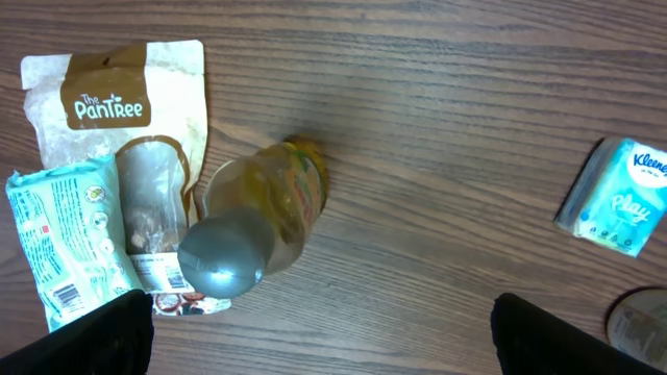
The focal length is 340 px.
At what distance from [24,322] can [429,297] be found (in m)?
0.39

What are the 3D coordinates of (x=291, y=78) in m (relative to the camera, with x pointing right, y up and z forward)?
(-0.031, 0.084, 0.263)

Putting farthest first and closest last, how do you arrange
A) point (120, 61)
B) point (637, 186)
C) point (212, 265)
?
point (120, 61) → point (637, 186) → point (212, 265)

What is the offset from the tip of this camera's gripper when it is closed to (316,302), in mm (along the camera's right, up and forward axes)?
(-12, -69, 204)

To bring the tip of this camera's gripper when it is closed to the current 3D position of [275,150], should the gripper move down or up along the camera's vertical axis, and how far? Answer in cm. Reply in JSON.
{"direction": "up", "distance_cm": 5.7}

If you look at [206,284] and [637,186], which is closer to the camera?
[206,284]

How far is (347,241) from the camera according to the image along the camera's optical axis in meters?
0.28

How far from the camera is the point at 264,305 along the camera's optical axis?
0.997 feet

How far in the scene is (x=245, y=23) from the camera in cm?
25.8

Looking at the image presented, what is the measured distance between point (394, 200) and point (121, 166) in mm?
223

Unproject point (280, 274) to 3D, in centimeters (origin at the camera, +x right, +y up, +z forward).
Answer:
(-4.4, -7.8, 29.7)

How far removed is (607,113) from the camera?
24.8 cm

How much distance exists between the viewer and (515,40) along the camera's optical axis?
244 millimetres

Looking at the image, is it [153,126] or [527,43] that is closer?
[527,43]

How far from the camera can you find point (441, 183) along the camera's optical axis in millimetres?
269

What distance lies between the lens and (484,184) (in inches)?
10.48

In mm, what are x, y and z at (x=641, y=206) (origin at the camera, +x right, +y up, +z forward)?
(216, -15, 232)

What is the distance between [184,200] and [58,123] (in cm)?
11.6

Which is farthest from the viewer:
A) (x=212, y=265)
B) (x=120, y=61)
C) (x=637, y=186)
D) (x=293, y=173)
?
(x=120, y=61)

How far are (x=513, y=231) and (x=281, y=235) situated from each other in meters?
0.21

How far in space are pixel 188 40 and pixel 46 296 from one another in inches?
8.69

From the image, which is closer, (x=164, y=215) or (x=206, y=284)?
(x=206, y=284)

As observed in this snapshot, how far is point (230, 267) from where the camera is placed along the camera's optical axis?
11.6 cm

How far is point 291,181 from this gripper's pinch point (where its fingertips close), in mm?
94

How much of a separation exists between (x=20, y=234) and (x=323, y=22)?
0.27 meters

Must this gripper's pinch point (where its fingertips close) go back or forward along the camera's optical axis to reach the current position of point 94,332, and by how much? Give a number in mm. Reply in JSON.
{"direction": "back", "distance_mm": 23}

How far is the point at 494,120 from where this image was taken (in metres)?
0.26
